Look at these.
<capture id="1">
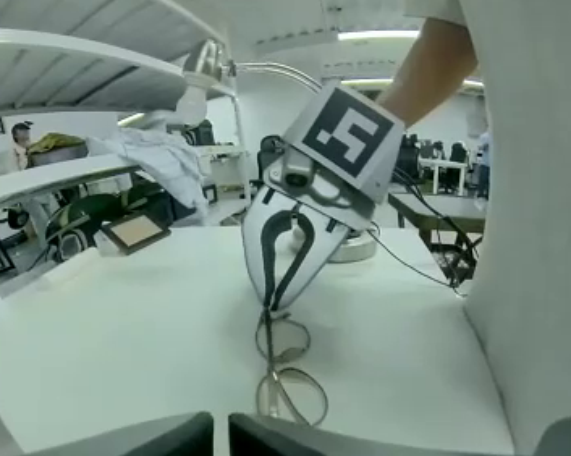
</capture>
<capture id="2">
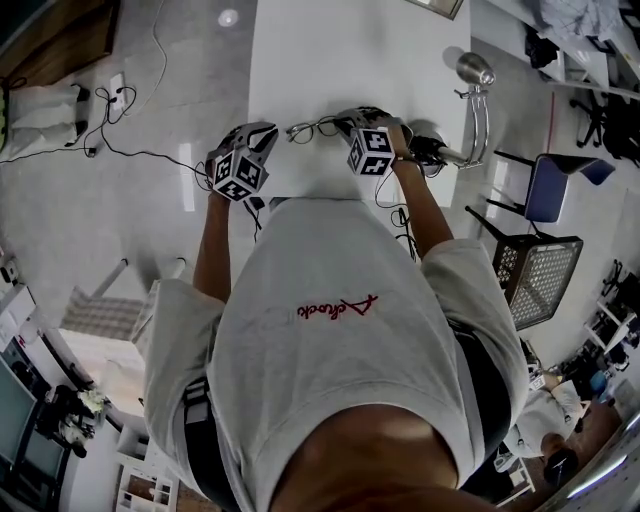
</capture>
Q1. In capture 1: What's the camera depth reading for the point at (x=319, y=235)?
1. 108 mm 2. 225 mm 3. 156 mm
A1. 2

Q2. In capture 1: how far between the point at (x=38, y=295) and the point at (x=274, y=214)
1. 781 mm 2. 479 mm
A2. 2

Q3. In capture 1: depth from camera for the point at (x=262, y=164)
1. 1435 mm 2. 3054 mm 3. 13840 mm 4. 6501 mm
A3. 2

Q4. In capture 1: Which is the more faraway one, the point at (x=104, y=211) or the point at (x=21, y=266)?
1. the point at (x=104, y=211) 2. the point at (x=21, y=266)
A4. 2

